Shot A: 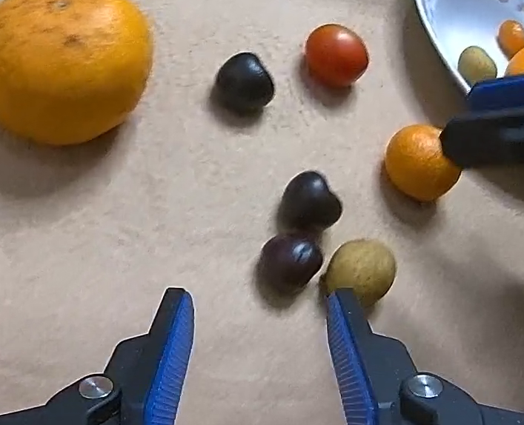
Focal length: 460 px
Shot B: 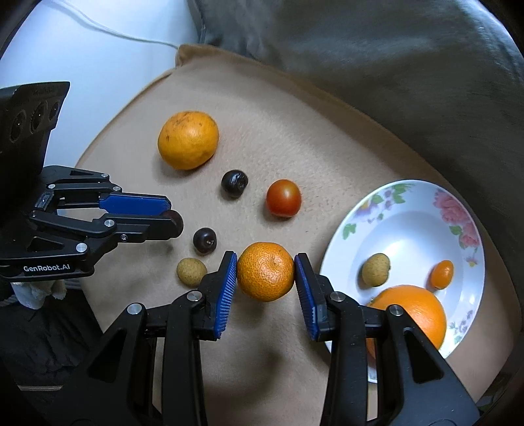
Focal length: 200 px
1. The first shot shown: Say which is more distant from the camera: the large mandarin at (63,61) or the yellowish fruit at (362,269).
the yellowish fruit
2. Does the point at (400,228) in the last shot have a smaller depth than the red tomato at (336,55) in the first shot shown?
yes
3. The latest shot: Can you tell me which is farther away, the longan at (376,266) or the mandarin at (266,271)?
the longan
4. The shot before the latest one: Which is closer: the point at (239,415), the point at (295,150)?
the point at (239,415)
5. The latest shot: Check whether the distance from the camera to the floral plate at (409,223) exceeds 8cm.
yes
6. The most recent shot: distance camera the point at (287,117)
21.6cm
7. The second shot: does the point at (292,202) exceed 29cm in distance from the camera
no
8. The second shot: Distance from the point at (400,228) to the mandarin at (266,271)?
12.7cm
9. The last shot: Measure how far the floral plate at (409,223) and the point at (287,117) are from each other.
17.1cm
